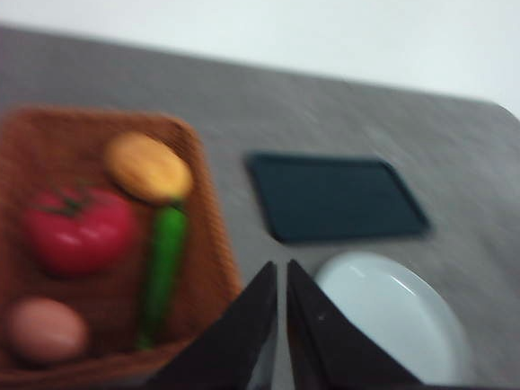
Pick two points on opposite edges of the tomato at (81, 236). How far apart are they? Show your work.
Physical size ≈ 7.0 cm
Edge pixels: (76, 191), (85, 273)
Size in pixels = √((85 − 76)² + (273 − 191)²) = 82 px
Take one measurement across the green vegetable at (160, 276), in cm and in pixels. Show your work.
Physical size ≈ 2.3 cm
Edge pixels: (147, 275), (173, 278)
Size in pixels = √((173 − 147)² + (278 − 275)²) = 26 px
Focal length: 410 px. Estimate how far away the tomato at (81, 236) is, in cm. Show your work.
Depth = focal length × physical size ÷ size in pixels = 410 × 7.0 ÷ 82 = 35.0 cm
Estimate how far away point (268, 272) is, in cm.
11.3
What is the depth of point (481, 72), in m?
1.017
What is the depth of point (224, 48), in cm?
76.7
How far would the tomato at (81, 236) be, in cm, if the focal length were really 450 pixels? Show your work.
Depth = focal length × physical size ÷ size in pixels = 450 × 7.0 ÷ 82 = 38.4 cm
